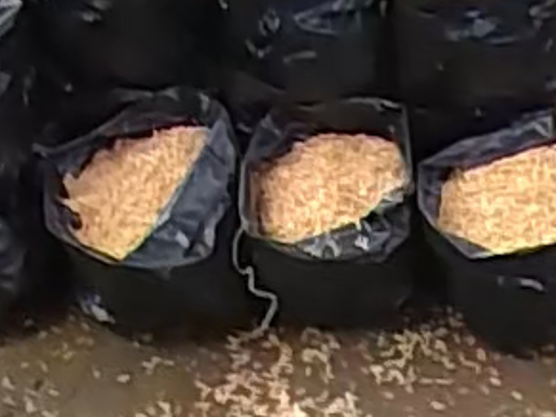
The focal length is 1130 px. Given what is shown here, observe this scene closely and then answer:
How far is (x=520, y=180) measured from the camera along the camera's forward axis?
85.2 centimetres

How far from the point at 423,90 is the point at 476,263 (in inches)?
6.37

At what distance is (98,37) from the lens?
0.927 meters

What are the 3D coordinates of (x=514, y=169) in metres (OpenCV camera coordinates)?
(0.182, -0.030, 0.858)

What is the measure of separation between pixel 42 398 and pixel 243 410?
0.148 m

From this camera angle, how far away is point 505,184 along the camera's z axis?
859 millimetres

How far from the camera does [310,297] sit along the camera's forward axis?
851mm

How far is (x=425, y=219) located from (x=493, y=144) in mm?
110

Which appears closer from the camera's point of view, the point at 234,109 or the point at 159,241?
the point at 159,241

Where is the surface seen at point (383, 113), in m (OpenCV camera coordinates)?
(0.083, -0.075, 0.886)

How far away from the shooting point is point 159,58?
0.915 m

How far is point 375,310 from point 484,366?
93 mm

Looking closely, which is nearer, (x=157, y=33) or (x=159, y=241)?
(x=159, y=241)

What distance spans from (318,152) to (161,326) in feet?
0.607

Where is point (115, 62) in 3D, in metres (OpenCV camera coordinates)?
(-0.132, -0.119, 0.927)

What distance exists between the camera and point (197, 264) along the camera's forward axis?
0.803m

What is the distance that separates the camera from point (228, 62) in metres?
0.891

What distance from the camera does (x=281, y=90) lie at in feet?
2.928

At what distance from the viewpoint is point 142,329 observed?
85.4 cm

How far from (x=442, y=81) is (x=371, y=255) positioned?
164 mm
